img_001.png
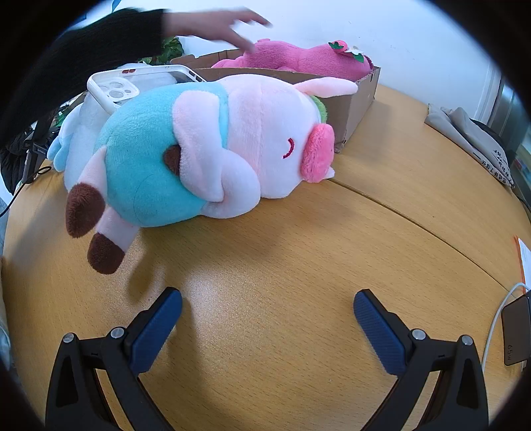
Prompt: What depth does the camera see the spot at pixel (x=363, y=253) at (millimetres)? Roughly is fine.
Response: 131

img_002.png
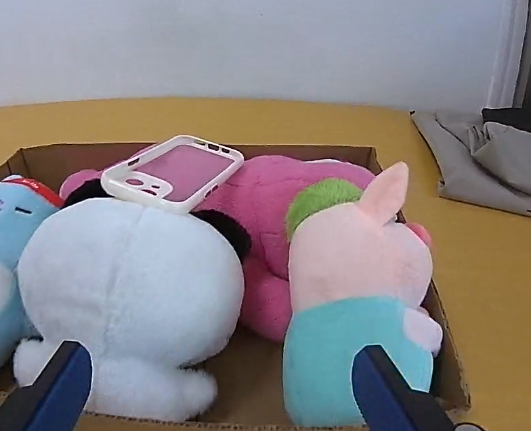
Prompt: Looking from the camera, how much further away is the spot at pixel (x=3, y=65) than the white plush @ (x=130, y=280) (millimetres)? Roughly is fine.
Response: 621

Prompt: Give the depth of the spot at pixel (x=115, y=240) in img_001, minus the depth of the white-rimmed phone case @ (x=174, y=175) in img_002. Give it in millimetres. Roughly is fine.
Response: -259

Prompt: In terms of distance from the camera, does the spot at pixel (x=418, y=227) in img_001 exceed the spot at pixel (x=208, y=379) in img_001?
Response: Yes

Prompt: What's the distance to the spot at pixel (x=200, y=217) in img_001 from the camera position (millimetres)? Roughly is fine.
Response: 150

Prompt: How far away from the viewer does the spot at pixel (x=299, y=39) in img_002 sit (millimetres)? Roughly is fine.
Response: 842

